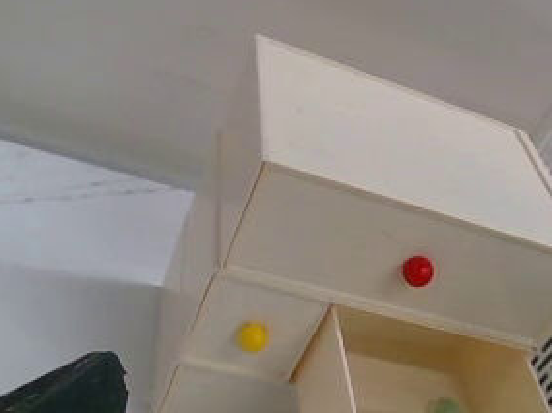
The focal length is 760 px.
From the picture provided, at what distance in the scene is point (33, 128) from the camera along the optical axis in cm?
79.2

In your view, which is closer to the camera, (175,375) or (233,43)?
(175,375)

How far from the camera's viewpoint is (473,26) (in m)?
0.746

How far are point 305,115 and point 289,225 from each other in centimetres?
7.6

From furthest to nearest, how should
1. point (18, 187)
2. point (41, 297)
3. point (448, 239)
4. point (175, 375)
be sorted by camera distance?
point (18, 187)
point (41, 297)
point (175, 375)
point (448, 239)

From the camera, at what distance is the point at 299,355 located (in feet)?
1.609

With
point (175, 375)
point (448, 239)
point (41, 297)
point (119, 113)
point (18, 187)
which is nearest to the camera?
point (448, 239)

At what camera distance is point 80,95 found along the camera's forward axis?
30.50 inches

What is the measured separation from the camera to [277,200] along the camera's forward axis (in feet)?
1.382

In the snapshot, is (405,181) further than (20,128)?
No

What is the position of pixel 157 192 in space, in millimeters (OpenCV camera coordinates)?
(-115, -11, 781)

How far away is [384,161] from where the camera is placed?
1.506 feet

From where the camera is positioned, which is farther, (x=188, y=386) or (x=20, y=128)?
(x=20, y=128)

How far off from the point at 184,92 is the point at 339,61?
0.155 meters

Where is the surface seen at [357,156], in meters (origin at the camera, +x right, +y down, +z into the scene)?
(0.049, -0.029, 0.451)

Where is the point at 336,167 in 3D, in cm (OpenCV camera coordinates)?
(3.5, -2.1, 43.0)

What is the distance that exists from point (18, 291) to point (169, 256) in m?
0.143

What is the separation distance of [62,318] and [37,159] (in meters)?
0.213

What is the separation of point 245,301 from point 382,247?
90 millimetres

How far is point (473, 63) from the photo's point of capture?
0.767 metres

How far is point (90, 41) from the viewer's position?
0.743 m

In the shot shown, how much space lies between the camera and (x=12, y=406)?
0.377 ft

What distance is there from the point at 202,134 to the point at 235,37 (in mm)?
109
